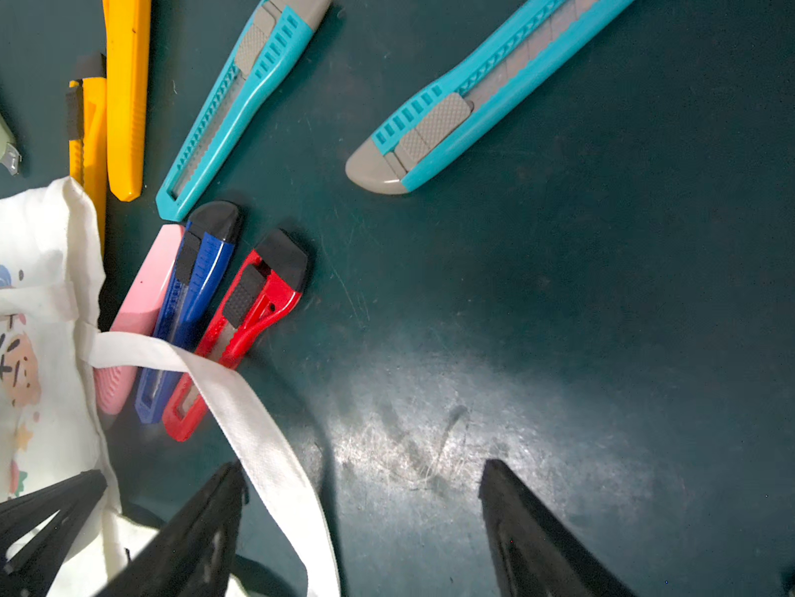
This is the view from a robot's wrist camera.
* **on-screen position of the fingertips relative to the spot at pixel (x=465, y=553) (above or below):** above
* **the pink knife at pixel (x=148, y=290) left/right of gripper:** left
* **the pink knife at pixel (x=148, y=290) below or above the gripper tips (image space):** above
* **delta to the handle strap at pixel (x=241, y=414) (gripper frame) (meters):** 0.059 to the left, then 0.045 down, then 0.070 forward
